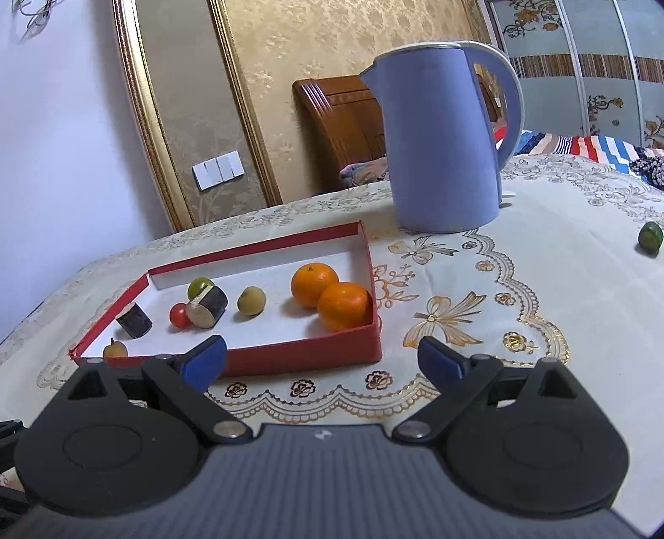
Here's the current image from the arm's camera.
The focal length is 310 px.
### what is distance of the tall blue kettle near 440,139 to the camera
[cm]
32.7 cm.

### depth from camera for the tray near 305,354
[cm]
I'd say 21.0 cm.

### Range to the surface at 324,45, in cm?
119.0 cm, roughly.

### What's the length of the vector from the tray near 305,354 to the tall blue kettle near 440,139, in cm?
The distance is about 27.9 cm.

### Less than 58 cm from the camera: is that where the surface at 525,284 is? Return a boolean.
True

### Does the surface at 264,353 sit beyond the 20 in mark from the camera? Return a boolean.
False

